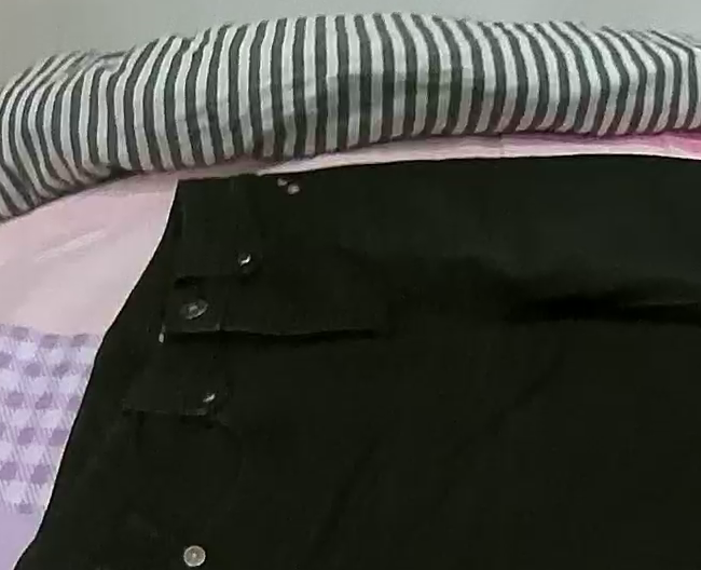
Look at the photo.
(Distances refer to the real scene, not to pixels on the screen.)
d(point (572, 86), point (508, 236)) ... 18.8 centimetres
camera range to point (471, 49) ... 52.9 centimetres
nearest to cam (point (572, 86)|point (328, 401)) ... point (328, 401)
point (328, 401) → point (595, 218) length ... 23.4 centimetres
